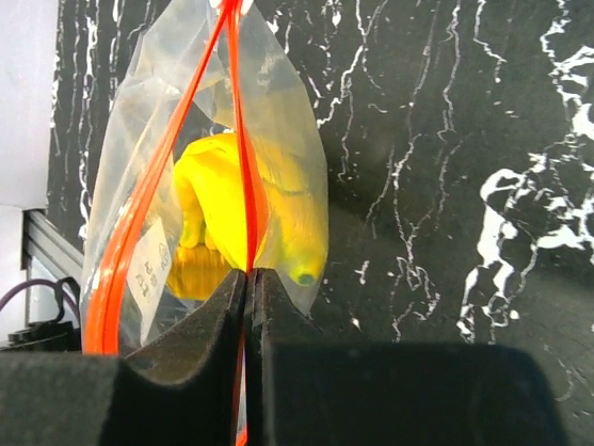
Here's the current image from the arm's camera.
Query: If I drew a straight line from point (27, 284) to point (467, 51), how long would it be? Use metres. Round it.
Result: 0.66
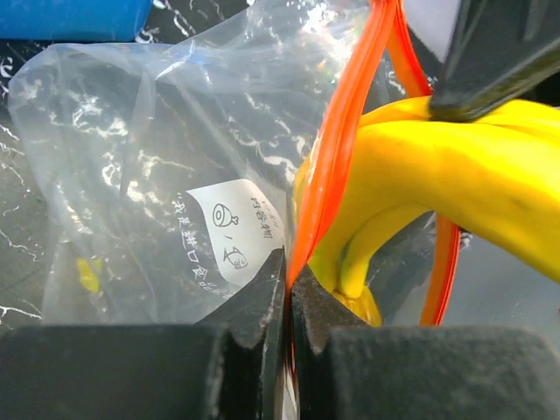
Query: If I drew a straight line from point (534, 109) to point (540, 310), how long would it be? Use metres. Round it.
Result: 0.60
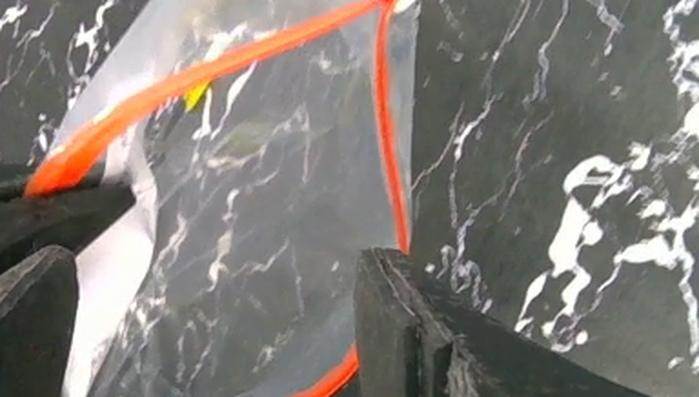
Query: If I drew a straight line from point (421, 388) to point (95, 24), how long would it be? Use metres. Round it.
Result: 0.45
